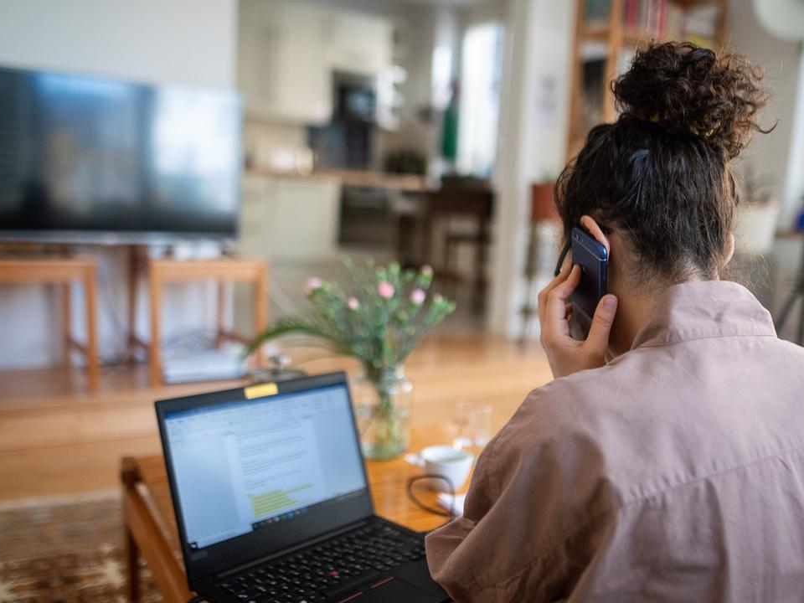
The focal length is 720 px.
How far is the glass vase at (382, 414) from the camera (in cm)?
151.4
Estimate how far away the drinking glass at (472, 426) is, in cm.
160.8
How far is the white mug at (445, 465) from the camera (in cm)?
134.5
